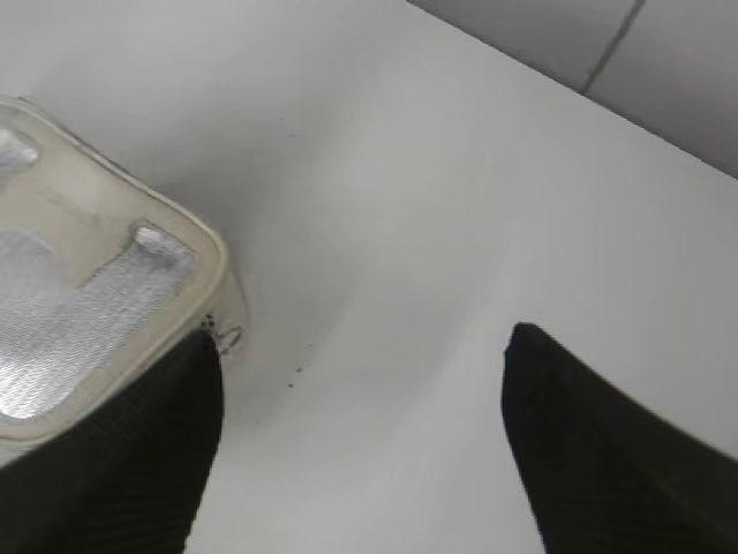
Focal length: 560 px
From the lens, the point at (638, 51) is about 48 centimetres away.
The camera is separated from the point at (301, 277) by 42 centimetres.
The depth of the point at (155, 343) is 27 centimetres.
The scene depth at the point at (20, 403) is 25 centimetres.
The point at (445, 107) lies at roughly 48 centimetres from the camera.
